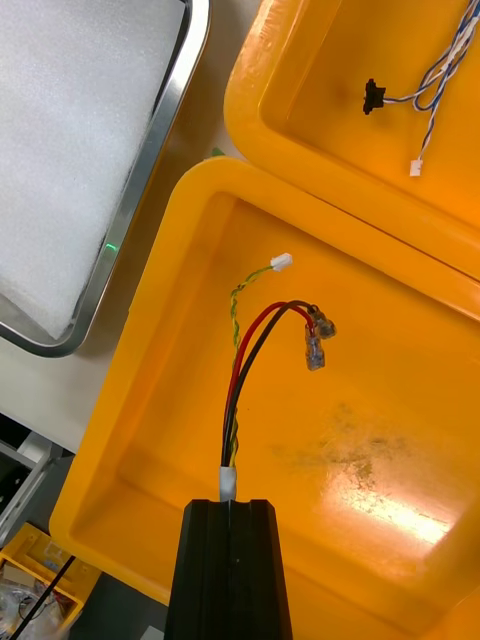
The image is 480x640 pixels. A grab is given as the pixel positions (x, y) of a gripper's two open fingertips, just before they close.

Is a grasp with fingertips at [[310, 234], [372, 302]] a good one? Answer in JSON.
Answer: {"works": false, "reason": "misses"}

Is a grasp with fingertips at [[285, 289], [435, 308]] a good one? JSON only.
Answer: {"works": false, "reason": "finger_hits_object"}

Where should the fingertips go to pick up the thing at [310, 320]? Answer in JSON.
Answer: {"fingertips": [[221, 324], [358, 348]]}

